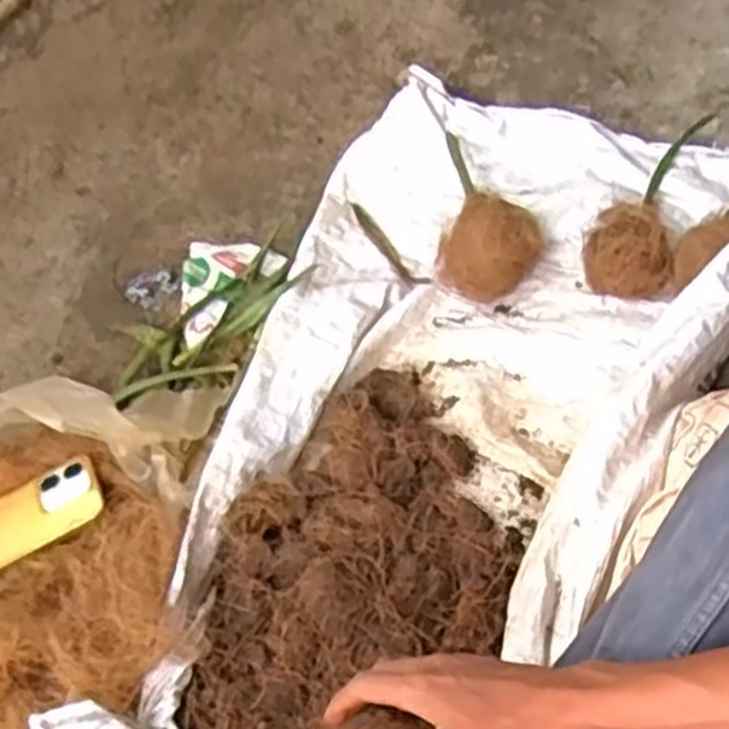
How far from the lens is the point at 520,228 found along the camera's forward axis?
0.954m

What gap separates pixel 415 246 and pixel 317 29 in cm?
38.2

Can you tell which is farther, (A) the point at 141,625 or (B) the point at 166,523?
(B) the point at 166,523

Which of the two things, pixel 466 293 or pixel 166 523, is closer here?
pixel 166 523

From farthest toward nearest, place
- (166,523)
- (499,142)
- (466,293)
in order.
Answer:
(499,142) → (466,293) → (166,523)

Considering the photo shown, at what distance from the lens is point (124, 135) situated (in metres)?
1.196

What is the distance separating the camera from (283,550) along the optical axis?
31.39 inches

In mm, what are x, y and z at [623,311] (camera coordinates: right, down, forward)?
(266, -52, 938)

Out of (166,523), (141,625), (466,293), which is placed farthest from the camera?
(466,293)

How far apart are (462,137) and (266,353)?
0.372 m

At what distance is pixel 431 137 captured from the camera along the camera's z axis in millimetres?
1083

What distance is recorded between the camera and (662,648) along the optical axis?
19.71 inches

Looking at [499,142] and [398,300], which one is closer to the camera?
[398,300]

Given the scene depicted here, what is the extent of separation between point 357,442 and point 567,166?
0.432 metres

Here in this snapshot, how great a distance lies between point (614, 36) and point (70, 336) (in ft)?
2.454

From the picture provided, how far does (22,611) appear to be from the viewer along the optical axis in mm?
729

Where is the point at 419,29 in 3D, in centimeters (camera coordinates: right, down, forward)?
(7.5, -41.8, 123.6)

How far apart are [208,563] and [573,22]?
2.712 ft

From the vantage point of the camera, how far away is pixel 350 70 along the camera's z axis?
3.988 ft

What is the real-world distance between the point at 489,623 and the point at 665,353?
0.273 m

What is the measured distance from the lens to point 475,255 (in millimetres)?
930

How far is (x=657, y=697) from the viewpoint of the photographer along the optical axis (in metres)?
0.457

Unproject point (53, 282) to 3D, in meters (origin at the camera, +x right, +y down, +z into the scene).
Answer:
(-0.340, -0.085, 1.076)
